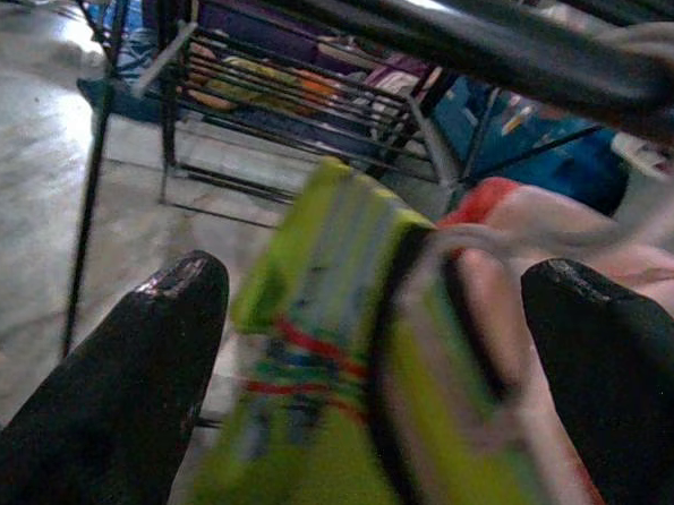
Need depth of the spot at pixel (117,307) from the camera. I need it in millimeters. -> It's roughly 74 mm from the lens.
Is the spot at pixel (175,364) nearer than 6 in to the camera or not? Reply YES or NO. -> YES
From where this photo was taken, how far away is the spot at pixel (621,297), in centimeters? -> Roughly 7.5 cm.
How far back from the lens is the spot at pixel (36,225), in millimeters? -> Depth: 1097 mm.
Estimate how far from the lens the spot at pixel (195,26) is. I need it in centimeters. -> The depth is 80.4 cm.
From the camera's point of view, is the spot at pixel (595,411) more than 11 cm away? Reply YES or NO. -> NO
